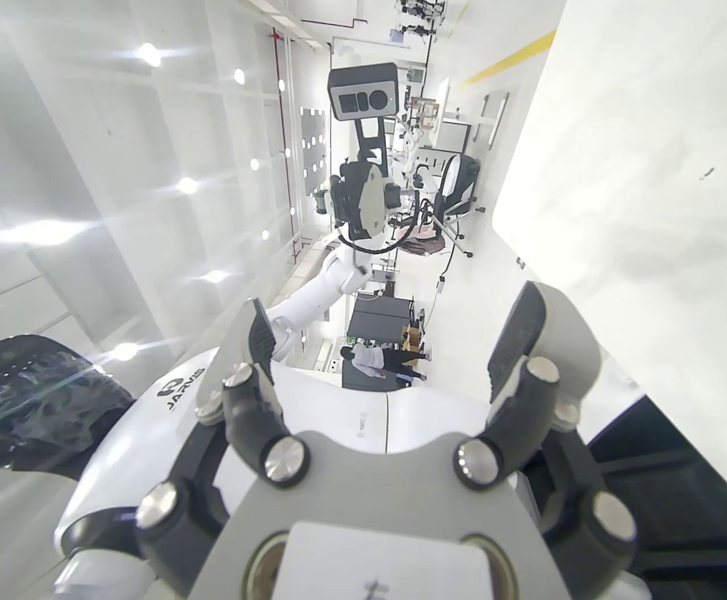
> depth of the point at (507, 74)
2.11 metres
> depth of the point at (586, 126)
0.36 metres
> depth of the point at (388, 264)
6.14 metres
> depth of the point at (189, 263)
5.00 metres
> depth of the point at (103, 202)
3.78 metres
> depth of the point at (176, 107)
4.31 metres
> Estimate the distance that separates the point at (586, 126) and the point at (176, 107).
6.03 metres
> Give me the depth of the point at (618, 250).
0.29 metres
